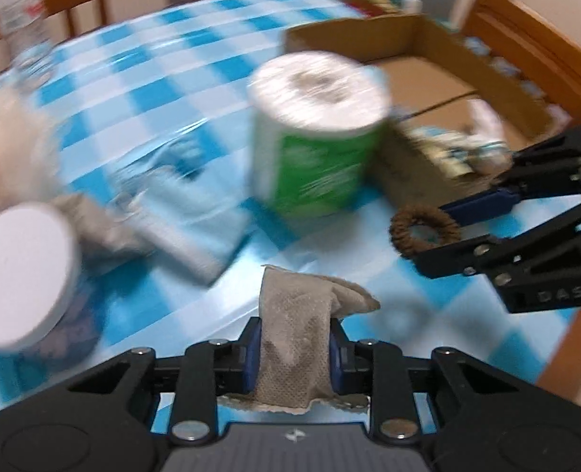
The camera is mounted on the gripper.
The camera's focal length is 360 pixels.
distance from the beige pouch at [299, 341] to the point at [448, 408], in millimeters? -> around 65 mm
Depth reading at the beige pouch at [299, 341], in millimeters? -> around 125 mm
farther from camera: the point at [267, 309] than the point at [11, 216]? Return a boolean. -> false
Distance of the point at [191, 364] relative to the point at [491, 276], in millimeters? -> around 124 mm
